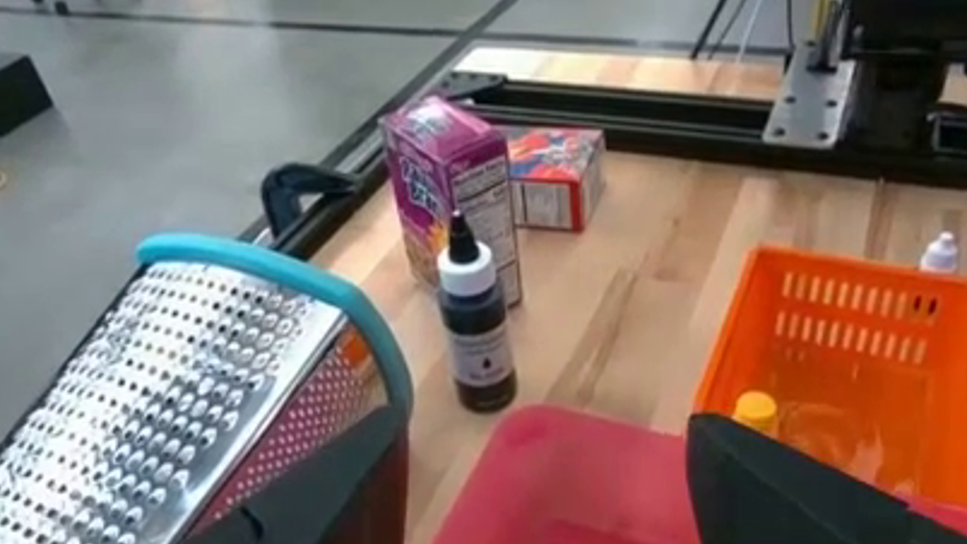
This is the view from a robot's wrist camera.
[request] Can you confirm the orange tray at 852,335 lies to the right of the end effector? (Y/N)
[reply] Y.
[request] find the forward offset of the orange tray at 852,335 from the fingertips along the approach axis
Give it in cm. Roughly is fine.
[reply] 29 cm.
